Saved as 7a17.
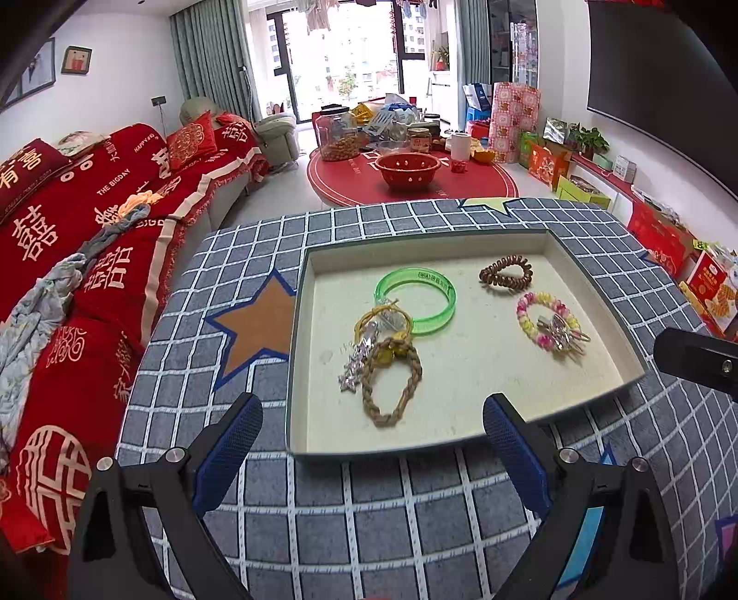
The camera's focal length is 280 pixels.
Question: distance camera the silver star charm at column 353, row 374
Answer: 0.216 metres

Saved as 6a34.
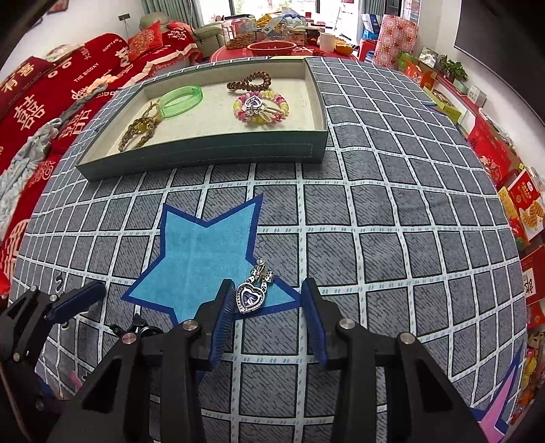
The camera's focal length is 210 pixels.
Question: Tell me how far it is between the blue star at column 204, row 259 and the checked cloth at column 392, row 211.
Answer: 0.149 metres

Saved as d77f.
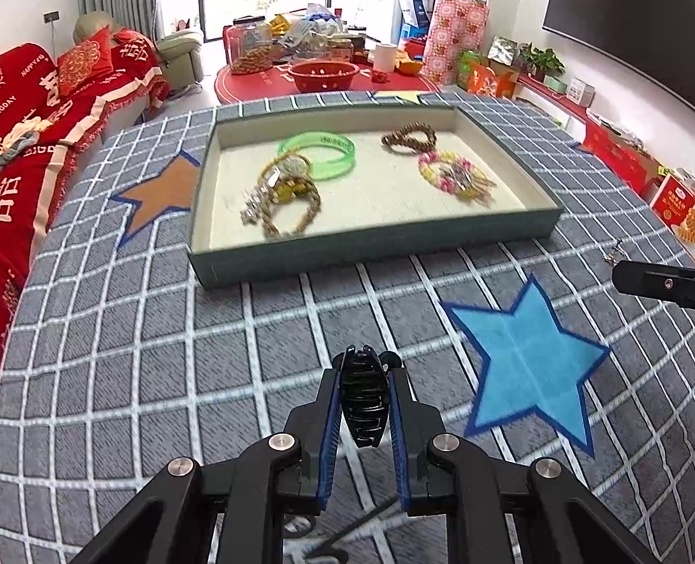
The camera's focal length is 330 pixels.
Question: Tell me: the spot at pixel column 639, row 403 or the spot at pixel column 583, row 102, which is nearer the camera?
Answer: The spot at pixel column 639, row 403

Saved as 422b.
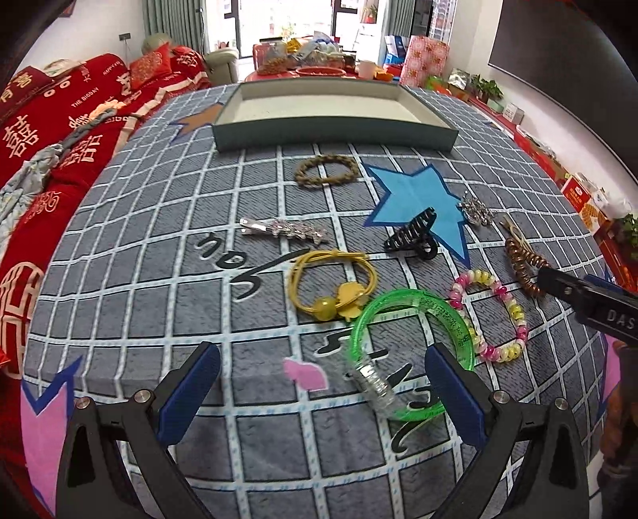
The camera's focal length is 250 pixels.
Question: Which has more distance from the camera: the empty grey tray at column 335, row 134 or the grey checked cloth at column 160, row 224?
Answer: The empty grey tray

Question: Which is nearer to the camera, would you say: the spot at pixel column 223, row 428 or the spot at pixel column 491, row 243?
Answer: The spot at pixel column 223, row 428

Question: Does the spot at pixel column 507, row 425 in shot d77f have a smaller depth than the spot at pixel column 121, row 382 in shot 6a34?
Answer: No

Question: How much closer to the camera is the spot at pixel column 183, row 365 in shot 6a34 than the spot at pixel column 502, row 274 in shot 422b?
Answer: 0.106 metres

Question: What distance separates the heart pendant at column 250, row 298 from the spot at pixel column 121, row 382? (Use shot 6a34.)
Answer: 0.091 metres

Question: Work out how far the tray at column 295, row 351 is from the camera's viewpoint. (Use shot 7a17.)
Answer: 0.210 metres

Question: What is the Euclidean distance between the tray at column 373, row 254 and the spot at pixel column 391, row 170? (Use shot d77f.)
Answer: 0.120 metres

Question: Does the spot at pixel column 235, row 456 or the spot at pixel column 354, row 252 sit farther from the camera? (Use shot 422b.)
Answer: The spot at pixel column 354, row 252

